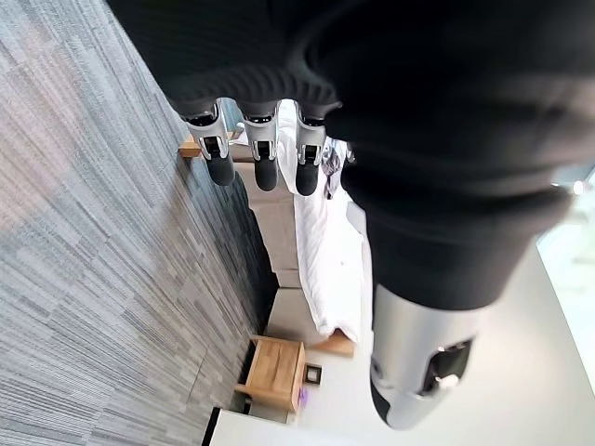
camera-to-spot at (317, 265) distance ... 127cm
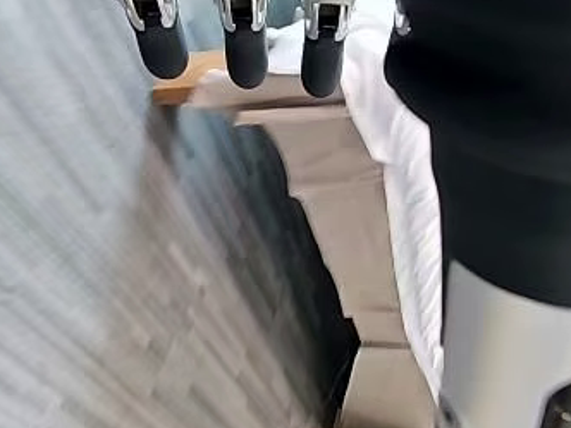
camera-to-spot at (36, 391) distance ... 80cm
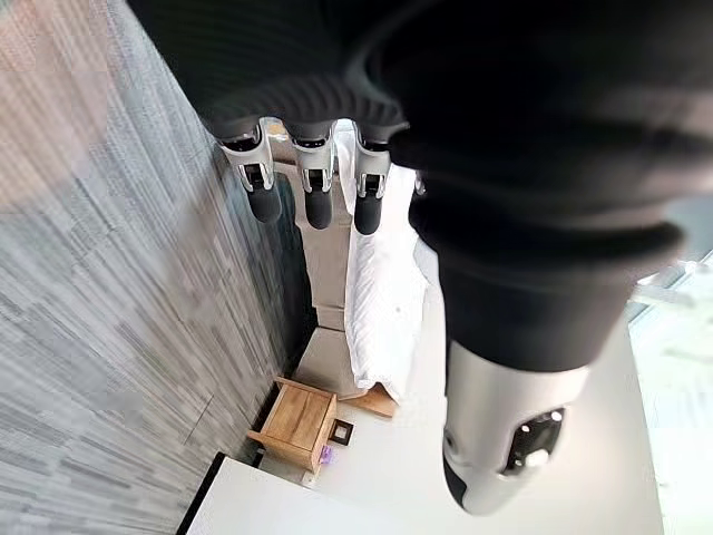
camera-to-spot at (316, 420) distance ... 172cm
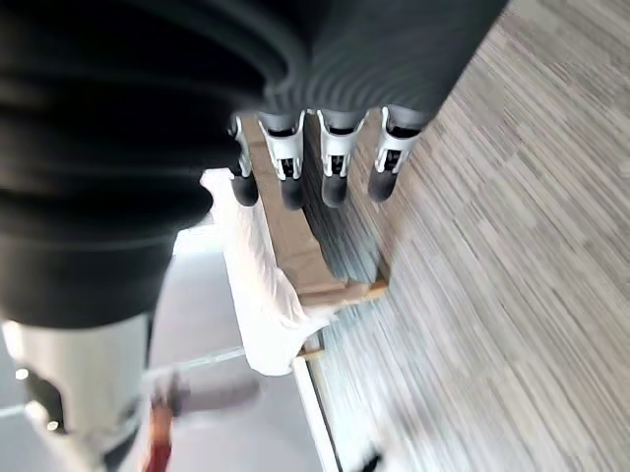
camera-to-spot at (430, 148) distance ... 83cm
